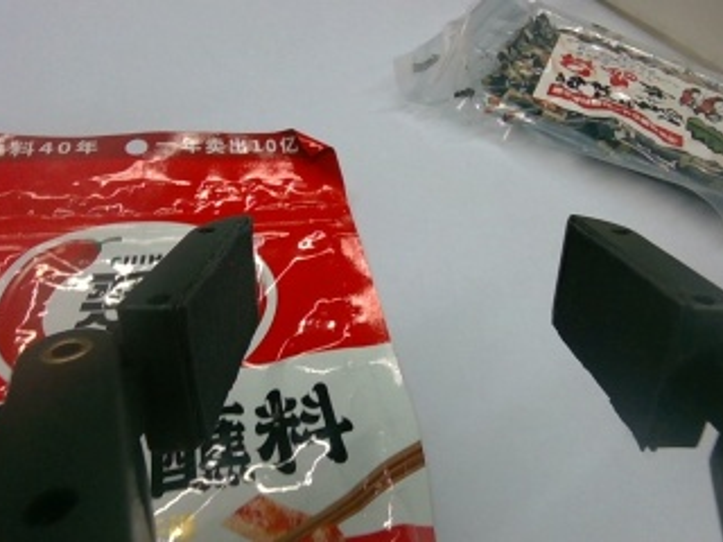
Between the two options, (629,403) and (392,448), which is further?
(392,448)

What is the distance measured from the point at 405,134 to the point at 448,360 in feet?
0.422

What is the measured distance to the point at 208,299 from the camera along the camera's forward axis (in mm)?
81

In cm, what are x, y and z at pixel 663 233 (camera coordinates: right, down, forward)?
(14.7, -1.8, 23.4)

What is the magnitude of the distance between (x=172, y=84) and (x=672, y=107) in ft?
0.918

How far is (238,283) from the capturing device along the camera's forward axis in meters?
0.096

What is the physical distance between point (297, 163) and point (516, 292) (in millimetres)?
103

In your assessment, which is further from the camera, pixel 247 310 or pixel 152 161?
pixel 152 161

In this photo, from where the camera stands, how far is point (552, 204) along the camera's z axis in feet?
0.766

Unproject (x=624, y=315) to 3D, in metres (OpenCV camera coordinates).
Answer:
(0.046, 0.008, 0.083)

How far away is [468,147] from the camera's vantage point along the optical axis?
9.87 inches

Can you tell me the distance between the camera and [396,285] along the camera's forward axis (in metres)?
0.186

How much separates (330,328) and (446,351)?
0.041 metres

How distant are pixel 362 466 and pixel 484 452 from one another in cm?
4.1

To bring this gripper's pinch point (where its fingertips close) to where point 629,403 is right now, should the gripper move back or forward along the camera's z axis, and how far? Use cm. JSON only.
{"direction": "back", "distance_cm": 2.5}

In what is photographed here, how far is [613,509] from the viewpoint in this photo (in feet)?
0.477

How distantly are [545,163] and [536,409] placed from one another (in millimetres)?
143

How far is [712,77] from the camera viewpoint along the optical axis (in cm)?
33.3

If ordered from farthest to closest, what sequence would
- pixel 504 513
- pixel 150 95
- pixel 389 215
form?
pixel 150 95
pixel 389 215
pixel 504 513

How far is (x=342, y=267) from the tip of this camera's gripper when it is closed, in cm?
7.7

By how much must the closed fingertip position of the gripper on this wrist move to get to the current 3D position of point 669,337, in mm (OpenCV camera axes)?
(39, 15, -35)

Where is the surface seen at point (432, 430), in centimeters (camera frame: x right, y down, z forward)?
(2.2, 5.0, 15.2)

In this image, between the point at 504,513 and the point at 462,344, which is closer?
the point at 504,513

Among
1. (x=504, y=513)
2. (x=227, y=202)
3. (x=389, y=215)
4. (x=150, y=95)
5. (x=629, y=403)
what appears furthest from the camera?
(x=150, y=95)

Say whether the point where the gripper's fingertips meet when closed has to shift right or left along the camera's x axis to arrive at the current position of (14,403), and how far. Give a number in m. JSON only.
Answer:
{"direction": "left", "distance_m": 0.051}

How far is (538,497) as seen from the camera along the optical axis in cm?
14.4

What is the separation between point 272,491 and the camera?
0.412 ft
